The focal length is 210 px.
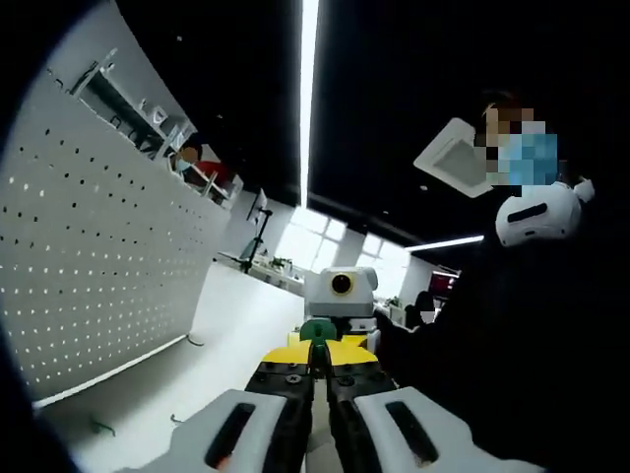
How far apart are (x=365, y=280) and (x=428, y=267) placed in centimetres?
614.2

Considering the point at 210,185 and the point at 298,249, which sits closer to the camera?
the point at 210,185

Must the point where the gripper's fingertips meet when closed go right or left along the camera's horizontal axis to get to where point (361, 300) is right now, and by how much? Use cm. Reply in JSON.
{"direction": "right", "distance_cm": 5.5}

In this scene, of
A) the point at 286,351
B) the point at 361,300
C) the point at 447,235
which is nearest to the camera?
the point at 286,351

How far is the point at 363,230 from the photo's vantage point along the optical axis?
17.947 feet

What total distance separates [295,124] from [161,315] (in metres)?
2.871

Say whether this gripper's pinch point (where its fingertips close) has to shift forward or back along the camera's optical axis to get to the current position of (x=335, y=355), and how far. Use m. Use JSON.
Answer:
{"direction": "back", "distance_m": 0.038}

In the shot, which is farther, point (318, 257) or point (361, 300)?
point (318, 257)

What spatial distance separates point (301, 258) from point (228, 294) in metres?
4.292

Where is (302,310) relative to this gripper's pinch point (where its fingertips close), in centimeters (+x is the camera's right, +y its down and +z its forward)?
(-9.7, 43.3, 130.1)

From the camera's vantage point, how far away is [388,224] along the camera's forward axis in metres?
4.726

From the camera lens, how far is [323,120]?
224.8cm

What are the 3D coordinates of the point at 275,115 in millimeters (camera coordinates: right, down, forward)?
(-569, -1735, 2435)

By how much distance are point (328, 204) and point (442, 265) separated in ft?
12.382

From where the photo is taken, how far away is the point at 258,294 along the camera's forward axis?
1396mm

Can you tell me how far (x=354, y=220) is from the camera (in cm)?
518.2

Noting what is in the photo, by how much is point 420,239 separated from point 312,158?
3397 mm

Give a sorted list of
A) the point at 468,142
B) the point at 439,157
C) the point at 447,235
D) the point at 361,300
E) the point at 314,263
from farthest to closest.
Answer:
the point at 314,263 > the point at 447,235 > the point at 439,157 > the point at 468,142 > the point at 361,300

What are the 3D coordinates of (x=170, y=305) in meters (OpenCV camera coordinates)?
(-0.321, 0.139, 0.362)

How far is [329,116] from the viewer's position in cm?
213.9

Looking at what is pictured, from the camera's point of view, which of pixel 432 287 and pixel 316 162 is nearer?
pixel 432 287

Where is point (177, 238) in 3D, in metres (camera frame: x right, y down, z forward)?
(-0.262, -0.007, 0.331)

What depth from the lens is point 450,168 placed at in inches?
68.95

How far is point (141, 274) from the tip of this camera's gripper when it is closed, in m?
0.311

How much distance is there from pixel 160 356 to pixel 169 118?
285.5 cm

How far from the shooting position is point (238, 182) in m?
4.937

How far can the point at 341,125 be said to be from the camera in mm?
2236
